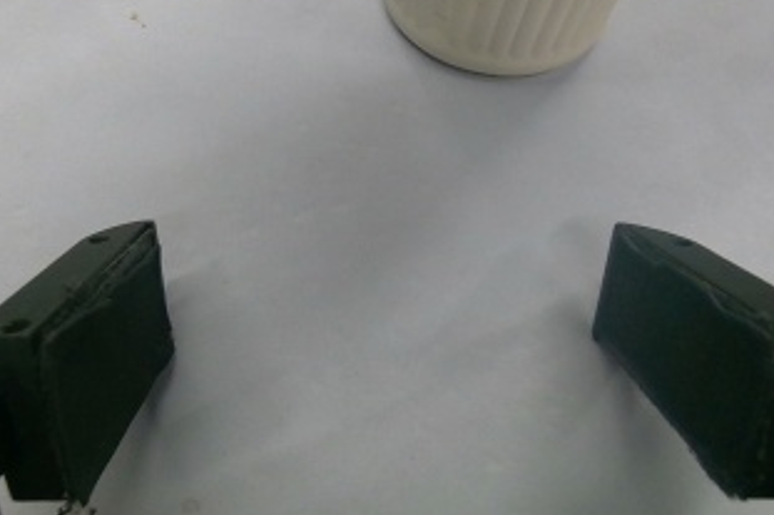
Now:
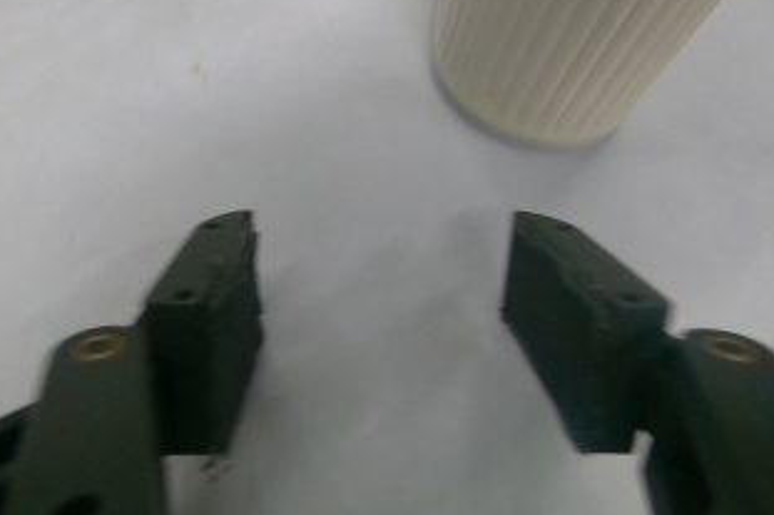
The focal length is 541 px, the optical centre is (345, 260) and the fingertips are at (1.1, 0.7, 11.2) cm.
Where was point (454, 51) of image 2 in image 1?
out of view
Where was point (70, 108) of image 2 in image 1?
[2, 64]
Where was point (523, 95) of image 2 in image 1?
[492, 23]
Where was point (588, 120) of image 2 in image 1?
[562, 43]
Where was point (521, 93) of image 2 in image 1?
[489, 20]
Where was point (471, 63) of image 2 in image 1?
out of view
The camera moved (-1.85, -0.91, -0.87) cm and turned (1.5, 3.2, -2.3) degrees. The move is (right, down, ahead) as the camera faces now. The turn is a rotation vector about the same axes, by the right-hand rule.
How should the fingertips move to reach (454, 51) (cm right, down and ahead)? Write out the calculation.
In image 1: out of view, so can't triangulate
Estimated depth ≈ 13.3 cm
Right of the camera = (x − centre x) × depth / focal length = (454 − 345) × 13.3 / 541 = 2.7 cm
Down from the camera = (y − centre y) × depth / focal length = (51 − 260) × 13.3 / 541 = -5.1 cm
Offset = (right, down, depth) − fingertips = (2.7, -5.1, 13.3) − (1.1, 0.7, 11.2) = (1.6, -5.8, 2.1) cm
Is that point where the fingertips would close? no
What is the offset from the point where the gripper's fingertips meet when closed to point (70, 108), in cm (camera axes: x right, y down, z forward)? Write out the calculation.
In image 1: (2, 64)
Lens distortion: small
Corrected for the turn = (2, 64) rotated by (-1.5, -3.2, 2.3) degrees = (-30, 58)
Parallax in x = -30 − 70 = -100 px
Pixels from centre = -30 − 345 = -375 px
Depth = (focal length × move right − pixels from centre × move ahead) / parallax = (541 × (-1.85) − (-375) × (-0.87)) / (-100) = (-1000.85 − 326.25) / (-100) = -1327.1 / (-100) = 13.3 cm
Right of the camera = (x − centre x) × depth / focal length = (70 − 345) × 13.3 / 541 = -6.8 cm
Down from the camera = (y − centre y) × depth / focal length = (108 − 260) × 13.3 / 541 = -3.7 cm
Offset = (right, down, depth) − fingertips = (-6.8, -3.7, 13.3) − (1.1, 0.7, 11.2) = (-7.9, -4.4, 2.1) cm
Is that point where the fingertips would close? no
